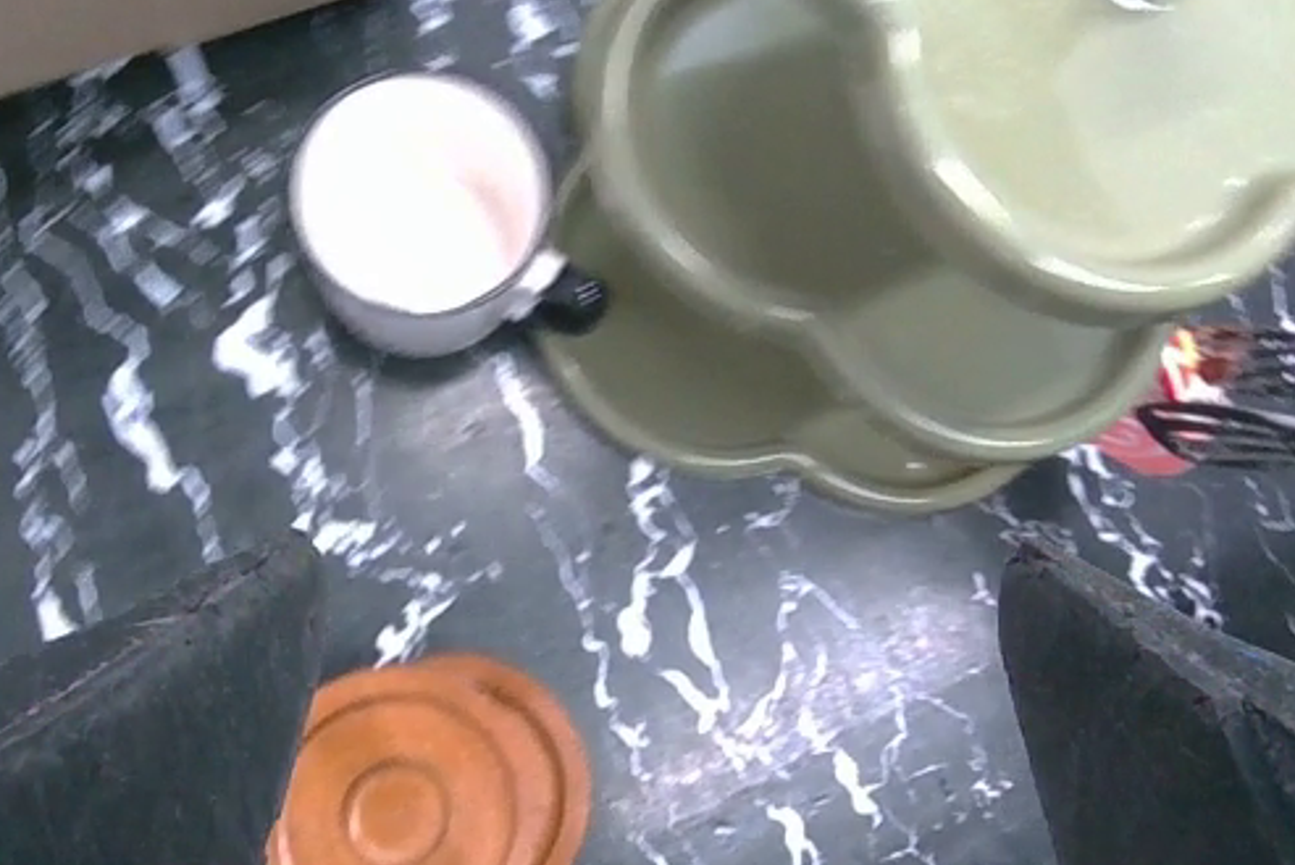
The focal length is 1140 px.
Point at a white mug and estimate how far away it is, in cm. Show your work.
Position in the image: (421, 169)
Edges: (318, 276), (548, 173)
Size in pixels = sqrt((548 - 318)^2 + (276 - 173)^2) = 252 px
True size ≈ 8.6 cm
Distance = focal length * true size / size in pixels = 1140 * 8.6 / 252 = 38.9 cm
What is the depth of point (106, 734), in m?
0.09
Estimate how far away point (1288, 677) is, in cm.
9.4
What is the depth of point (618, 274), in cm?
44.6
